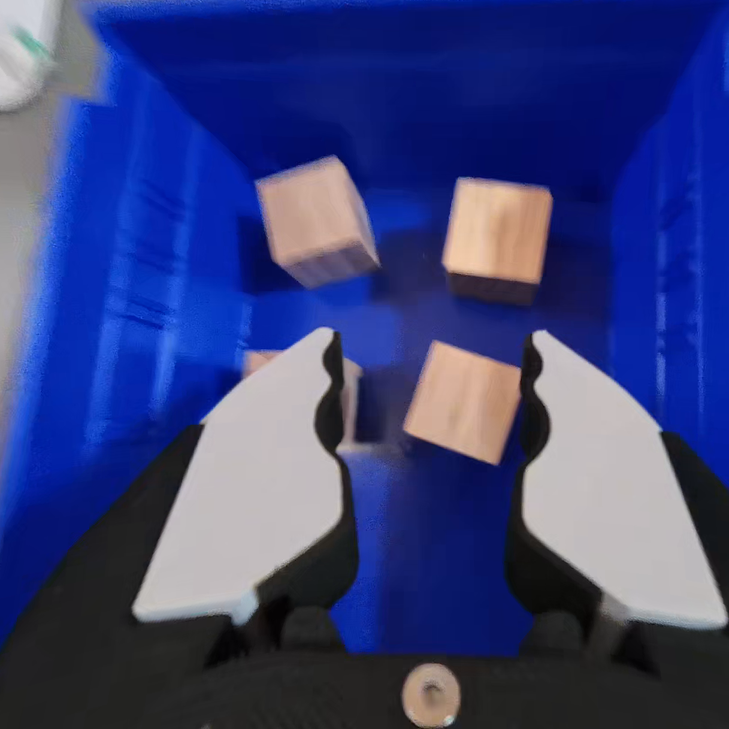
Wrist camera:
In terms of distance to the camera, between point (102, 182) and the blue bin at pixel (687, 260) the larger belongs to point (102, 182).
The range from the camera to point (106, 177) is 18.5 centimetres.
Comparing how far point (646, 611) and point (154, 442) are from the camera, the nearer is point (646, 611).
